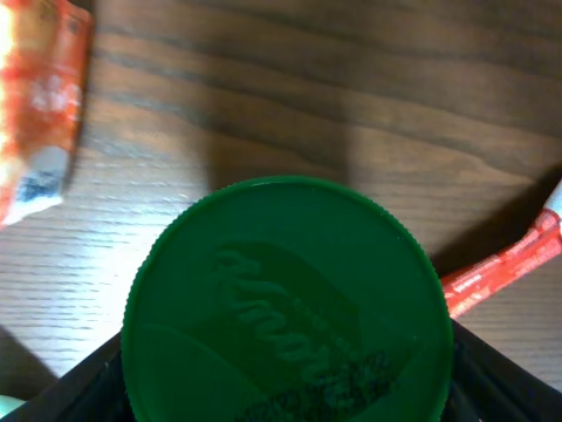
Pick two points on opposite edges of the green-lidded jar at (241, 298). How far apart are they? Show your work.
Real size ≈ 5.9 cm
Edge pixels: (129, 298), (443, 298)
Size in pixels = 443 - 129 = 314 px
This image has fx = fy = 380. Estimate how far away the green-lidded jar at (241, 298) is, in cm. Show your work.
Depth = focal length × real size / size in pixels = 380 × 5.9 / 314 = 7.1 cm
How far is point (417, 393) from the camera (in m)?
0.068
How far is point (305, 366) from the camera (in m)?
0.067
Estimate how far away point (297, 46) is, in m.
0.152
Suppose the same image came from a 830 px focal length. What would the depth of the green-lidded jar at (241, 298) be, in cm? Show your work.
Depth = focal length × real size / size in pixels = 830 × 5.9 / 314 = 15.6 cm
